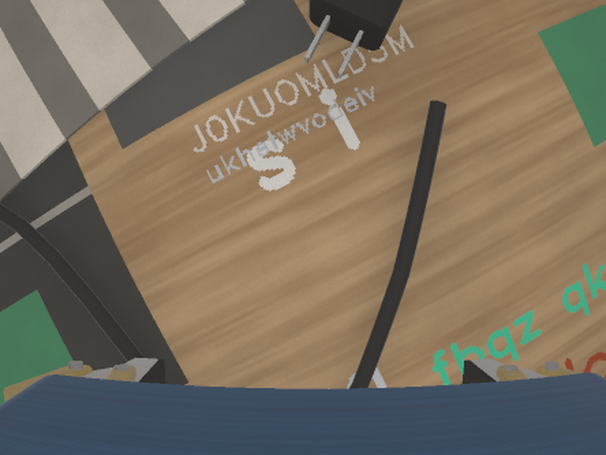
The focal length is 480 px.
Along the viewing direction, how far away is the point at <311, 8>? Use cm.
approximately 15.7 centimetres
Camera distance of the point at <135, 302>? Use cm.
approximately 17.6 centimetres
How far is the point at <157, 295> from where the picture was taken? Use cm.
approximately 17.6 centimetres
